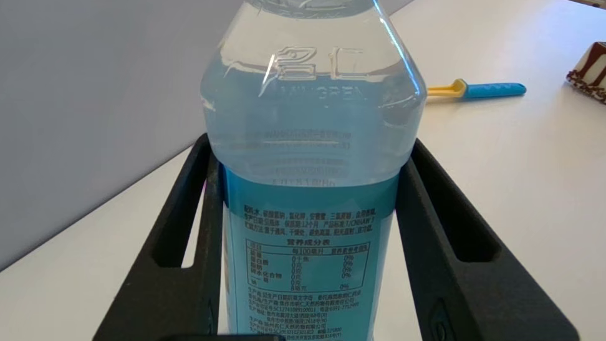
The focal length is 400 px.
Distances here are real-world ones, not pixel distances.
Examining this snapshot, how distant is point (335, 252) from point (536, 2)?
2.133ft

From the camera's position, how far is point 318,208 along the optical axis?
10.1cm

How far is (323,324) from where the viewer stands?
0.117 m

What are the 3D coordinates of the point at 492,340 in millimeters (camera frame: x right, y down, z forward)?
(29, 26, 63)

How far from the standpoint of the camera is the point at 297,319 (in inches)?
4.57

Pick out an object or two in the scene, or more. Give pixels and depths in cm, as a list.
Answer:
- bottle (310, 164): 9.7 cm

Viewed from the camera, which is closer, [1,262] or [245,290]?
[245,290]

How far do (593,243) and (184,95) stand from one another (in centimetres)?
29.5

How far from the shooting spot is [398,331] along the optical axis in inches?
8.63

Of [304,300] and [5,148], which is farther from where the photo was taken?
[5,148]

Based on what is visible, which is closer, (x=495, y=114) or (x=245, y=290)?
(x=245, y=290)

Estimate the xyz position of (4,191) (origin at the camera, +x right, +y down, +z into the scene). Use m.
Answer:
(-0.156, 0.011, 0.199)

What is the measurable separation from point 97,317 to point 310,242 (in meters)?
0.161

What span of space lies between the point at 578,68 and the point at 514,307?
41.7 centimetres

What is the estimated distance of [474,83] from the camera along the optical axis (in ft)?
1.365

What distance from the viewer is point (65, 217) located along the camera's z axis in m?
0.242

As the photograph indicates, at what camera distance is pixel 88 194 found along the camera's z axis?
24.9 cm

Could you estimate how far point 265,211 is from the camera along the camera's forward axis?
0.338ft
